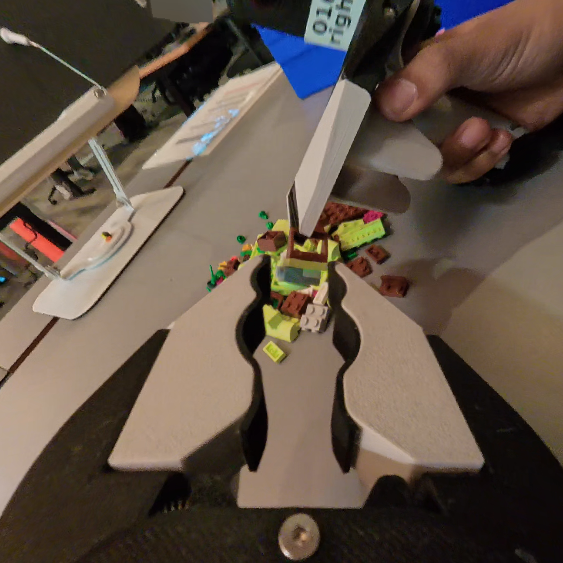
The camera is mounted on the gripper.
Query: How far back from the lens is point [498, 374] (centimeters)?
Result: 14.9
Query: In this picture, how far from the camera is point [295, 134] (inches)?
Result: 17.3
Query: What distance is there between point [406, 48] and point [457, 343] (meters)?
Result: 0.161
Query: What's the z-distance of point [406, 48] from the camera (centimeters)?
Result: 19.3
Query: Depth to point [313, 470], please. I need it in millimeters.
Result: 165
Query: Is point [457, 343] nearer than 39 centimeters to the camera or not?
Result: yes
